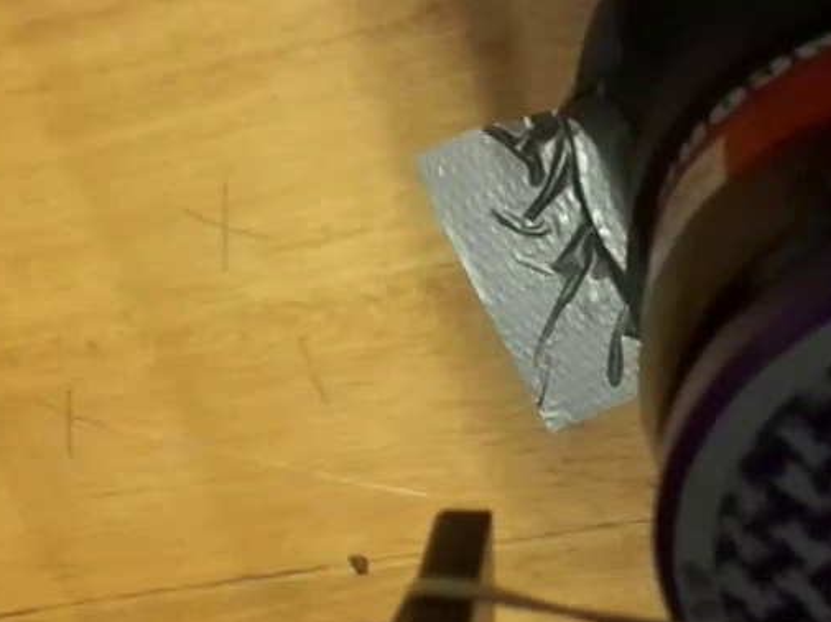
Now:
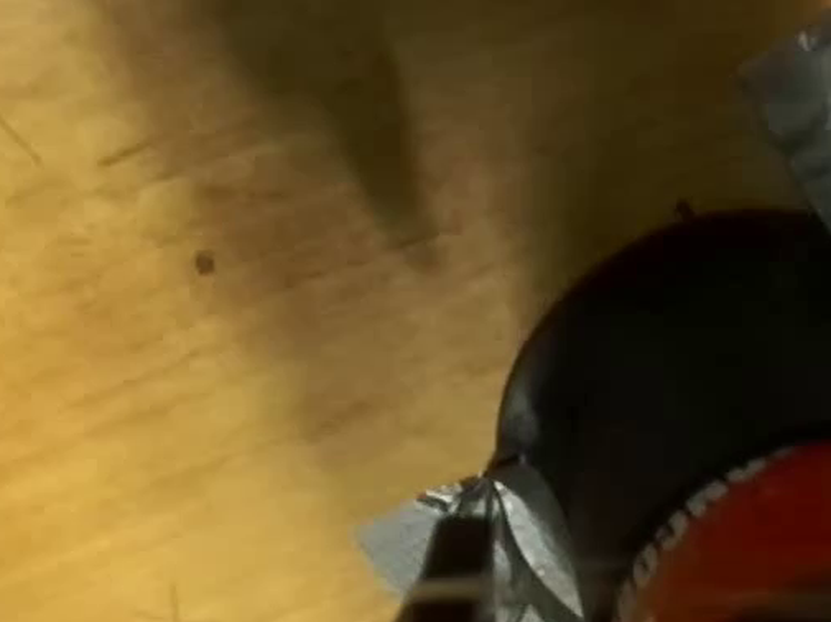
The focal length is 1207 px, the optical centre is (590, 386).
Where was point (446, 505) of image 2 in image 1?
[514, 142]
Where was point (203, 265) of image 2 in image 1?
out of view
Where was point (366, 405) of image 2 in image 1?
[443, 8]
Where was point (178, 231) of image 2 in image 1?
out of view
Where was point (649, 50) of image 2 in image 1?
out of view
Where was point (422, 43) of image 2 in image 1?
out of view
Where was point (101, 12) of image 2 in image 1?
out of view
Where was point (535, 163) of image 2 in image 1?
out of view
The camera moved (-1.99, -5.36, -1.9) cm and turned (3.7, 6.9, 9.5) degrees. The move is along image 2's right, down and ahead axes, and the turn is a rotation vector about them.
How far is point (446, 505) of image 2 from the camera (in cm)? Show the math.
In image 1: (514, 142)
Lens distortion: small
With the camera's turn undone = (514, 142) rotated by (-3.7, -6.9, -9.5) degrees = (335, 247)
Shift in y = 247 − 505 = -258 px
Pixels from centre = 247 − 386 = -139 px
Depth = (focal length × move down − pixels from centre × move ahead) ÷ shift = (1207 × (-5.36) − (-139) × (-1.9)) ÷ (-258) = (-6469.52 − 264.1) ÷ (-258) = -6733.62 ÷ (-258) = 26.1 cm
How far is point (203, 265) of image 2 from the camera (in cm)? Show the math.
In image 1: out of view, so can't triangulate
Depth ≈ 23.1 cm
